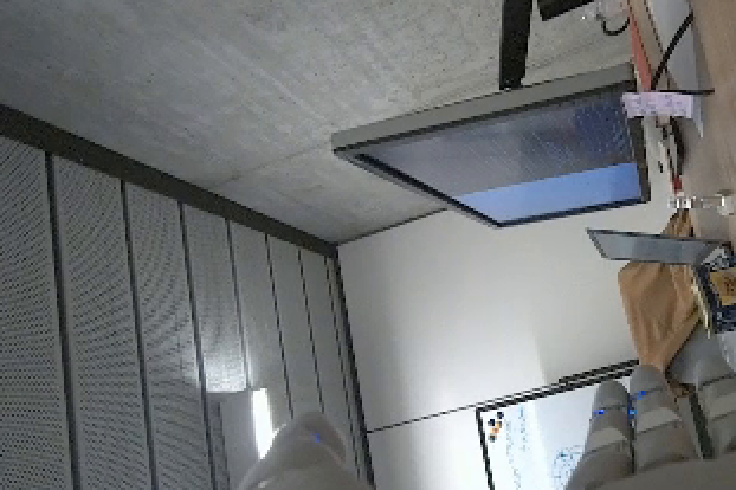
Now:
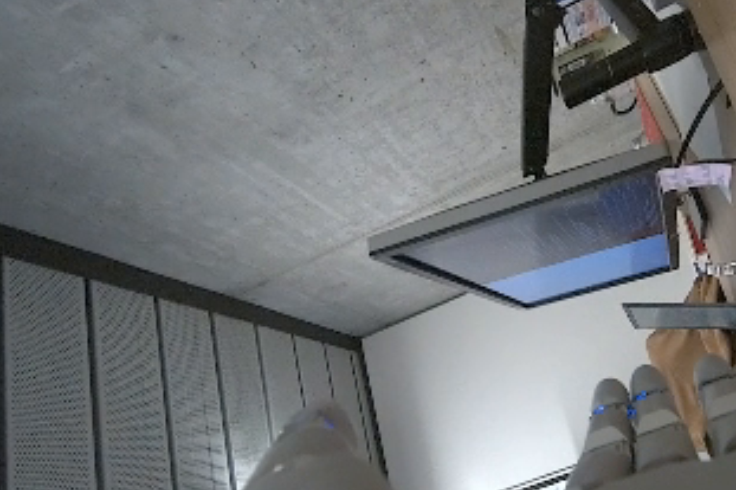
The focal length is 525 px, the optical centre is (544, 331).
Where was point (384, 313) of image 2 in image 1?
[361, 221]
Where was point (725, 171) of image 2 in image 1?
[687, 103]
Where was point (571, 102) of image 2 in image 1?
[546, 14]
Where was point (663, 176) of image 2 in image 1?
[628, 100]
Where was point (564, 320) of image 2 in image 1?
[536, 243]
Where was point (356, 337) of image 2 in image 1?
[331, 243]
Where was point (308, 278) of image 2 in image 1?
[283, 176]
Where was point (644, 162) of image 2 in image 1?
[610, 83]
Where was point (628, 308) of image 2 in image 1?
[594, 234]
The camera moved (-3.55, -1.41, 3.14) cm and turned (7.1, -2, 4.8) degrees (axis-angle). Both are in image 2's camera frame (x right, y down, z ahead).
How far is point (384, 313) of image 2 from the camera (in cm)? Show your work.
Match in image 1: (361, 221)
Lens distortion: small, but non-square pixels can throw off triangulation
Estimated depth ≈ 249.4 cm
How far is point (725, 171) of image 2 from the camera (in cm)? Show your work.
Match in image 1: (687, 103)
Lens distortion: small, but non-square pixels can throw off triangulation
Estimated depth ≈ 59.0 cm
